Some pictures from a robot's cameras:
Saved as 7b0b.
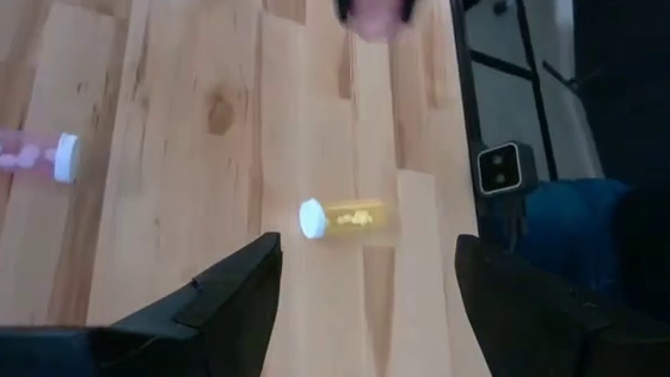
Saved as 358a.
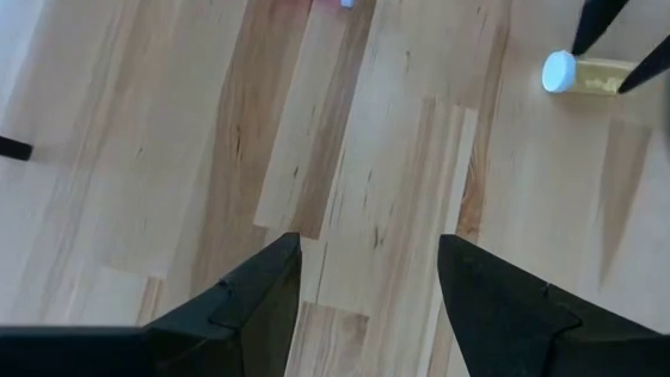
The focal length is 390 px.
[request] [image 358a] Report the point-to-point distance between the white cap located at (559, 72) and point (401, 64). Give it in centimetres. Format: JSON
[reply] {"result_cm": 10.7}
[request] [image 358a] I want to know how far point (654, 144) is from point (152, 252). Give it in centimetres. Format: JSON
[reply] {"result_cm": 35.7}
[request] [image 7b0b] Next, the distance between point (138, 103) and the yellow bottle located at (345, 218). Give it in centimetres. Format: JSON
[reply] {"result_cm": 16.6}
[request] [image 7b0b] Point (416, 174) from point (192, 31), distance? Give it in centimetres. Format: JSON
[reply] {"result_cm": 22.0}
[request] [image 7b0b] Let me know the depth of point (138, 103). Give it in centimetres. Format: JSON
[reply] {"result_cm": 25.7}
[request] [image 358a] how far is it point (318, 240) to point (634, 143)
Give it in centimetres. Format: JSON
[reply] {"result_cm": 23.6}
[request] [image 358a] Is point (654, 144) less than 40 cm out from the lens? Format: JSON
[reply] {"result": true}
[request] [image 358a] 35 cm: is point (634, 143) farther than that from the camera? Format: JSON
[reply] {"result": false}
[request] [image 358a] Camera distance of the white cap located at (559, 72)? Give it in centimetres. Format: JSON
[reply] {"result_cm": 25.8}
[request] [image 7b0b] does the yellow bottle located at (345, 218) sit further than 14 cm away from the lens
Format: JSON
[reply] {"result": true}
